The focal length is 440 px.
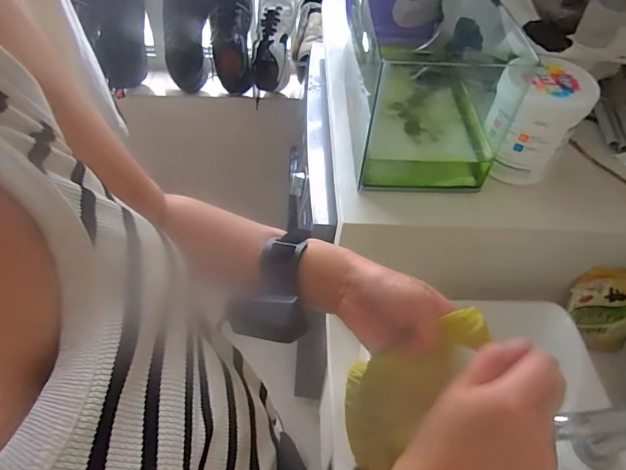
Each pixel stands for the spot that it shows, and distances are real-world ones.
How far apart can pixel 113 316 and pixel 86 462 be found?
69 mm

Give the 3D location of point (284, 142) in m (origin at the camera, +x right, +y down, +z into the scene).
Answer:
(-0.088, -0.284, 1.334)

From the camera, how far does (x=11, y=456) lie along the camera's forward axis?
17.3 centimetres

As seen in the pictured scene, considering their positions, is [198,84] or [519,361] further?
[198,84]

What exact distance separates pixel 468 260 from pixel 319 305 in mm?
343

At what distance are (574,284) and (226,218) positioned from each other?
598 mm

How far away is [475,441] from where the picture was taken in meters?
0.270

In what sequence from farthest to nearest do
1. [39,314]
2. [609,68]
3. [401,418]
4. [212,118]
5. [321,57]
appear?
[212,118]
[321,57]
[609,68]
[401,418]
[39,314]

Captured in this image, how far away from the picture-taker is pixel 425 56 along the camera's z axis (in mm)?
812

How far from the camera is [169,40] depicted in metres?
1.141

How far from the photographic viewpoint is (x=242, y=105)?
1.296m

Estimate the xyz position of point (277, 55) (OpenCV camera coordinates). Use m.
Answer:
(-0.096, -0.478, 1.152)

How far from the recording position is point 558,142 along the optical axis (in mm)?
600

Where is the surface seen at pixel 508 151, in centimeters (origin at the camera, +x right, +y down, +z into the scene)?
(27.6, -11.8, 61.9)

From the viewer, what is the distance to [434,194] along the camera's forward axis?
0.643 meters

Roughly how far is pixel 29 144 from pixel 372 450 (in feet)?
1.159

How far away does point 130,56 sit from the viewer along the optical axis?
4.100ft

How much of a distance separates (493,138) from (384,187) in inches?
6.58

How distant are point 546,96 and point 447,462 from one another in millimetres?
481

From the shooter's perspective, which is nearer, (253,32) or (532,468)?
(532,468)

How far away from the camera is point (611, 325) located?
2.401 feet

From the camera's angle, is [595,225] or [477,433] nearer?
[477,433]

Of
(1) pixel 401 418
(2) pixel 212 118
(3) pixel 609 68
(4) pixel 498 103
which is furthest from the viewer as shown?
(2) pixel 212 118
